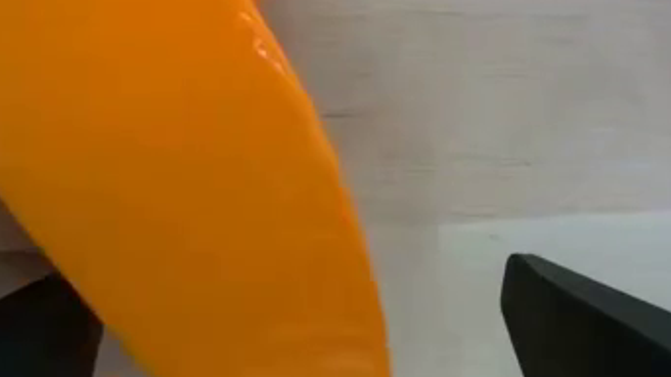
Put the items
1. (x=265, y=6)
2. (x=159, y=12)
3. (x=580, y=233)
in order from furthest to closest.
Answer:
1. (x=580, y=233)
2. (x=265, y=6)
3. (x=159, y=12)

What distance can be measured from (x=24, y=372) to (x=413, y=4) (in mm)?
85

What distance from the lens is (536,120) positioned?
0.127 metres

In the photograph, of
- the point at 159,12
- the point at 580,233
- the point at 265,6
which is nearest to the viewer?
the point at 159,12

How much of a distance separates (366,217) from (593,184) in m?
0.048

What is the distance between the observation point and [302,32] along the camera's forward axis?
0.355ft

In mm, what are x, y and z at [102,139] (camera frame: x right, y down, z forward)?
(-27, -6, 70)

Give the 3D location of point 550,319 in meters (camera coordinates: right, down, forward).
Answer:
(0.031, 0.019, 0.098)

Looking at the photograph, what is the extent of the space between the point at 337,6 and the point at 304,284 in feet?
0.171

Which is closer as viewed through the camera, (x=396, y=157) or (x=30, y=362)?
(x=30, y=362)

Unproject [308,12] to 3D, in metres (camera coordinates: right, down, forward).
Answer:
(-0.005, -0.030, 0.108)

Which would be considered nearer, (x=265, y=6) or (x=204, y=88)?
(x=204, y=88)

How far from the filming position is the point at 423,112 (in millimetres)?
119

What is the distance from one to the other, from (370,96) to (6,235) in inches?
2.64

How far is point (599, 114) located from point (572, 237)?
2.5 centimetres

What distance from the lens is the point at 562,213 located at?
134 mm

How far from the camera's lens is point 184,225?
0.246 ft

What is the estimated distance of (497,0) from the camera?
11.9cm

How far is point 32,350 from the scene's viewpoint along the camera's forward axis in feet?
0.249

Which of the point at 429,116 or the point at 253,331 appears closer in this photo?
the point at 253,331

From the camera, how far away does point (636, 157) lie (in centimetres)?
13.6

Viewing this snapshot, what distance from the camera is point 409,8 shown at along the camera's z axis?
0.113m

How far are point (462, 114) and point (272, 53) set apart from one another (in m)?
0.057
